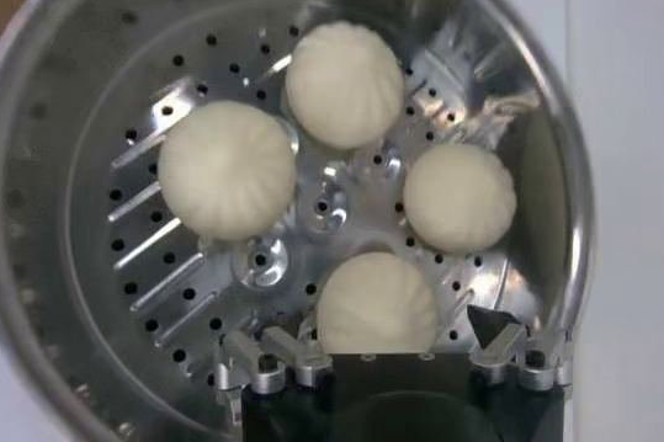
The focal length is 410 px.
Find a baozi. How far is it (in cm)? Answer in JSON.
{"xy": [224, 170], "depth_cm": 20.4}
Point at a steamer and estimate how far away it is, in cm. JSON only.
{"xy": [106, 137], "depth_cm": 22.9}
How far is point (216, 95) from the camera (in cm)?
25.4
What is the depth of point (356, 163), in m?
0.278
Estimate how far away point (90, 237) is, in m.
0.218
